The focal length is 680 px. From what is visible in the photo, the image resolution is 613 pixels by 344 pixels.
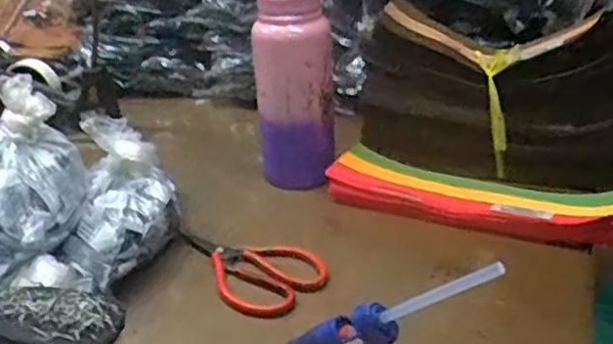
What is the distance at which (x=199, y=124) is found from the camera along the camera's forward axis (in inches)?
46.37

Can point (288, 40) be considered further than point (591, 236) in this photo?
Yes

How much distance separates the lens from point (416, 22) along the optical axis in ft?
2.707

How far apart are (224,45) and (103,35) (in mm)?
260

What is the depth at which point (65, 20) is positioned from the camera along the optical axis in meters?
1.210

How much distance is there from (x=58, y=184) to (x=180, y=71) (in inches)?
21.74

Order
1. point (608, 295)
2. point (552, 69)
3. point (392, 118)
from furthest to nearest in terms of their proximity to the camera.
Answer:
point (608, 295), point (392, 118), point (552, 69)

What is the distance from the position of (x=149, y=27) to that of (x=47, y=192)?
1.951 ft

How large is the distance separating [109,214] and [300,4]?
1.021ft

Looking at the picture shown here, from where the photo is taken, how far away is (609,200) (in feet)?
2.331

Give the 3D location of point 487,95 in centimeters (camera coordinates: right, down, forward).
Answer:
(20.6, -8.8, 78.3)

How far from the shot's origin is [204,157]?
1.174 metres

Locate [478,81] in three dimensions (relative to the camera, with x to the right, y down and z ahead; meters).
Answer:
(0.195, -0.103, 0.777)

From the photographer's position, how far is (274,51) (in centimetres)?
77.0

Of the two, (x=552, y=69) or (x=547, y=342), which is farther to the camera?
(x=552, y=69)

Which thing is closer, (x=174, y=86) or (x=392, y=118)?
(x=392, y=118)

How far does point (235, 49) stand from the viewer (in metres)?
1.077

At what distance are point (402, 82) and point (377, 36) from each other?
63 mm

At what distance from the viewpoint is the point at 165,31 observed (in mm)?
1144

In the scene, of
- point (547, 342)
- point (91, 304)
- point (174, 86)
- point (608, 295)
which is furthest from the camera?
point (174, 86)

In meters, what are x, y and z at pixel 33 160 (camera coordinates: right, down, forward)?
(-0.261, -0.011, 0.635)

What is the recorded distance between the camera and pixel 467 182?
0.789m

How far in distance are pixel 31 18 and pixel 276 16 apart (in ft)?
2.189
